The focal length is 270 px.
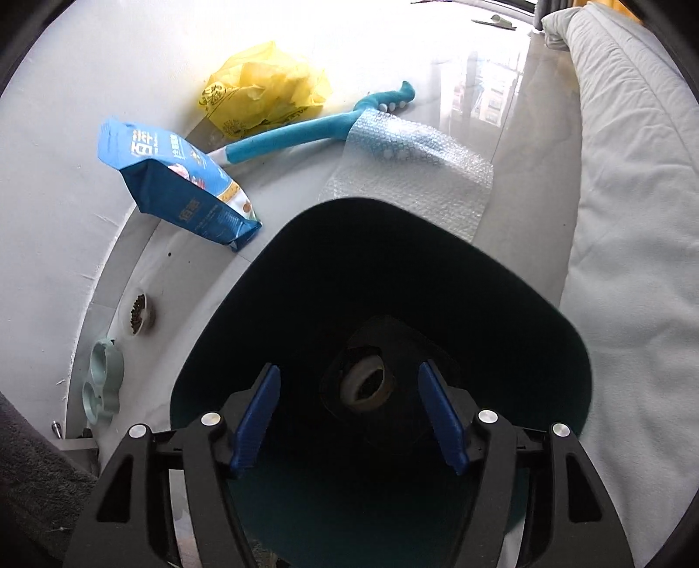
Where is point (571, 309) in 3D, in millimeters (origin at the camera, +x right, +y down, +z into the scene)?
(195, 13, 176)

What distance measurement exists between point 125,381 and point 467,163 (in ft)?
3.143

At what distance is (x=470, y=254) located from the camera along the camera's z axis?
0.132m

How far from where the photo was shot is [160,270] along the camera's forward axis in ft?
1.794

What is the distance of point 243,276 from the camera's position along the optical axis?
152 millimetres

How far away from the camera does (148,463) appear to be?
0.047 m

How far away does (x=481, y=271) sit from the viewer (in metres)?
0.132

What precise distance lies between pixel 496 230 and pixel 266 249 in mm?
411

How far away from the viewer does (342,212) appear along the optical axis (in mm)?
155

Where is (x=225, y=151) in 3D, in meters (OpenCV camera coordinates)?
(-0.277, -0.320, 0.494)

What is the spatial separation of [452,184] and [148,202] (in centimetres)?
50.8

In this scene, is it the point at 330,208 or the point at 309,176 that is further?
the point at 309,176

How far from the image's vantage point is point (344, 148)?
48.9 centimetres

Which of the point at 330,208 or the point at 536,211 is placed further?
the point at 536,211

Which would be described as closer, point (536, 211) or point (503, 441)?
point (503, 441)

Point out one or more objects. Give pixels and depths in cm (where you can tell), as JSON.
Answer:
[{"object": "yellow plastic bag", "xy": [267, 88], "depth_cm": 46.6}, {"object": "green double dish", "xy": [103, 380]}, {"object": "dark teal bin", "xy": [306, 271], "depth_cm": 18.5}, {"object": "long blue foam stick", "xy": [297, 136], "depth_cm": 49.8}, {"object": "small food bowl", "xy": [140, 313], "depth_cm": 52.5}, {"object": "cardboard roll", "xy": [367, 385]}]

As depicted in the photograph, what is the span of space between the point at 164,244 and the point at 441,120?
74.8cm

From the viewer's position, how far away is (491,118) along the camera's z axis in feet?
1.573
